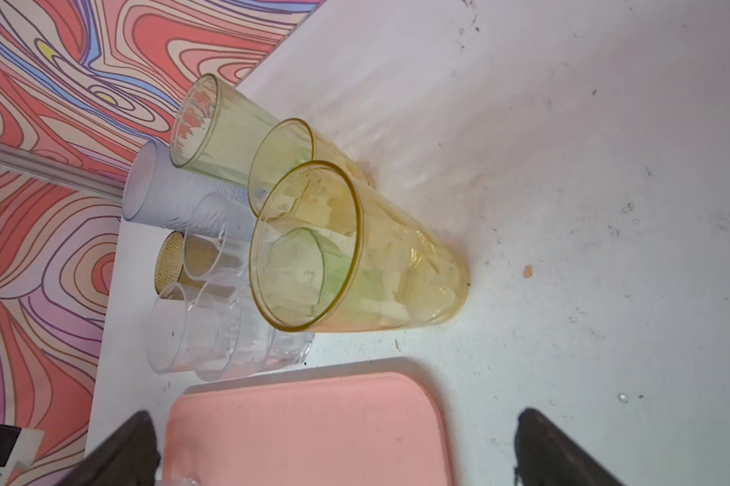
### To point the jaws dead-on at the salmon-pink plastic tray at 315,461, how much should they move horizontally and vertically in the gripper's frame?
0.9 centimetres to the left, 23.0 centimetres down

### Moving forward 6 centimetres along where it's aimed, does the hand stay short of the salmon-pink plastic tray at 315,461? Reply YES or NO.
YES

